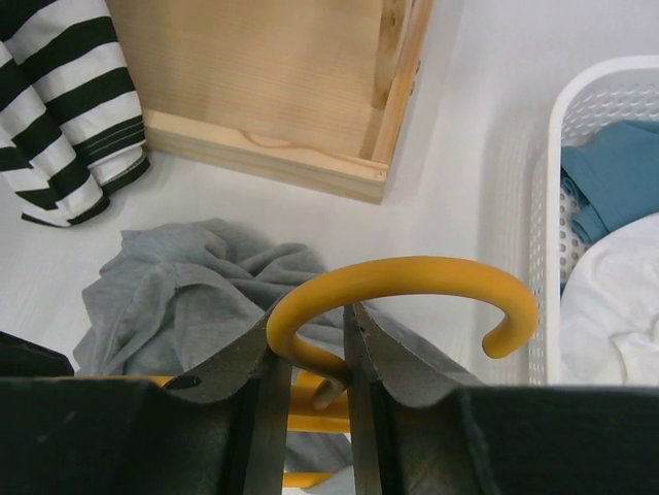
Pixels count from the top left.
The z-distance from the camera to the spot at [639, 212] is 12.9 inches.
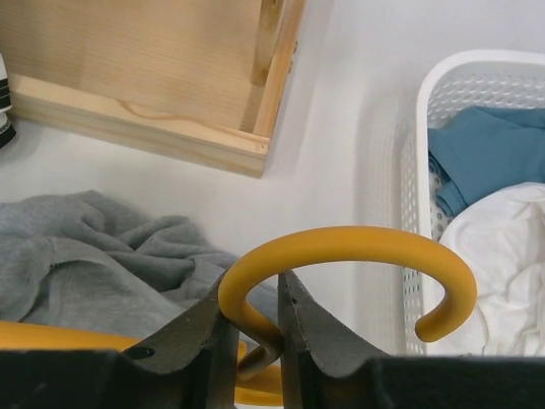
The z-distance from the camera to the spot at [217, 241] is 13.7 inches.
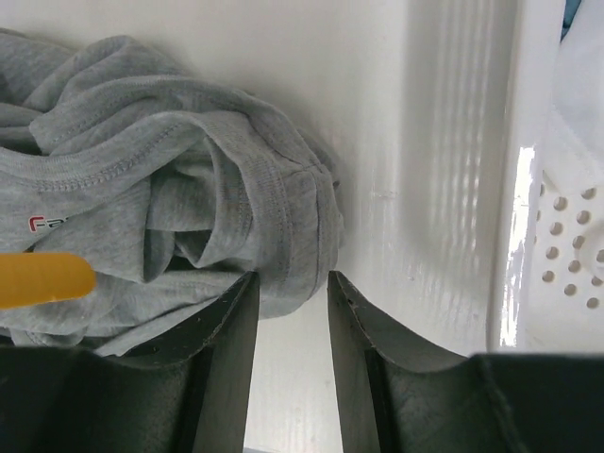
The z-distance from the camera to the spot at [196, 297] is 7.8 inches.
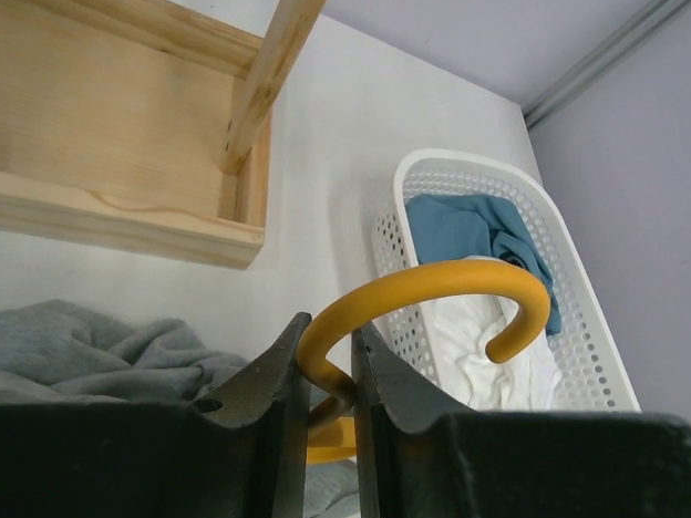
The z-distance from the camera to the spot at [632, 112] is 24.6 inches.
